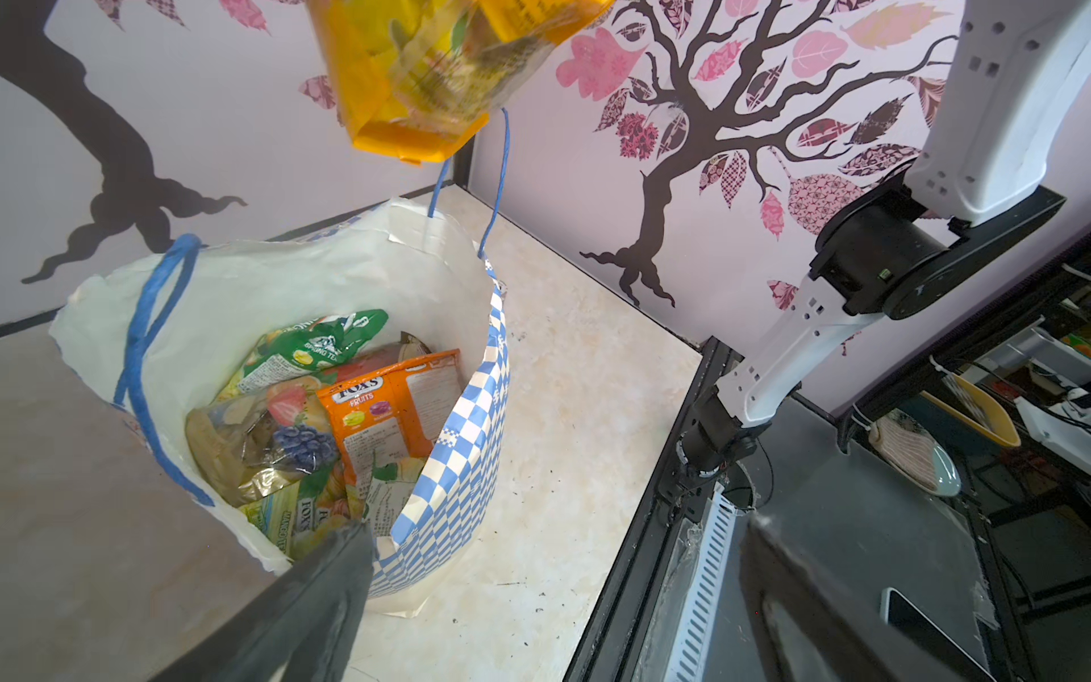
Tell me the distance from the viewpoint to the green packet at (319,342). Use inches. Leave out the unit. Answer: 15.0
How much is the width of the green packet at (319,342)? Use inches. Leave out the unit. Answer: 1.8
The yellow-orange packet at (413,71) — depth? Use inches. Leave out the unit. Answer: 6.2
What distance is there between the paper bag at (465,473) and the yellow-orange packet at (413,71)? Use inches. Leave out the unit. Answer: 8.2
